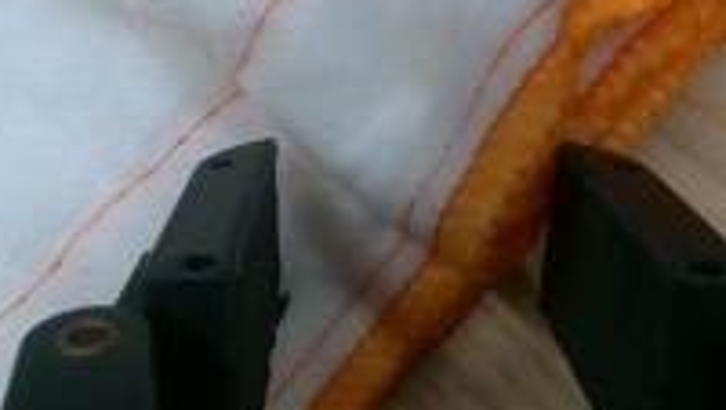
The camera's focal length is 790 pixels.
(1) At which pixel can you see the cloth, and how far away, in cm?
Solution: <114, 12>, 11.1 cm
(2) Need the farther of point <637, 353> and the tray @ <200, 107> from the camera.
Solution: tray not visible
